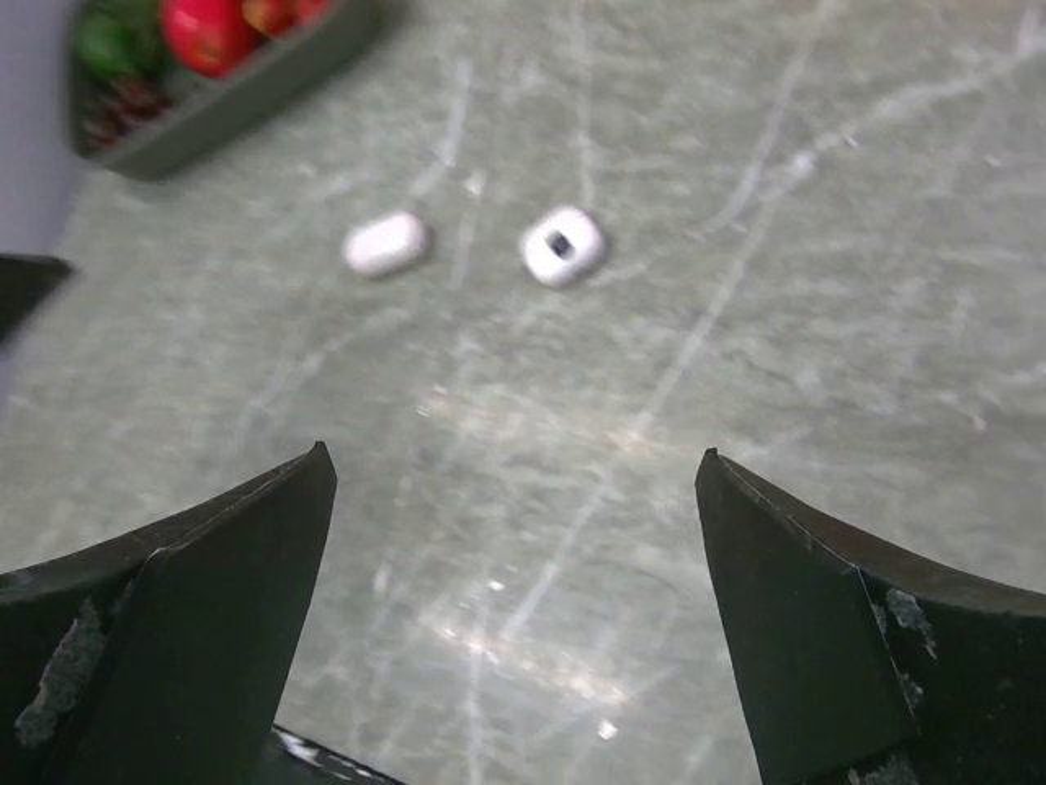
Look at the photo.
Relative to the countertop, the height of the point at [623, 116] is 0.000 m.
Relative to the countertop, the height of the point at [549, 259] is 0.023 m.
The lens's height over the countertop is 0.393 m.
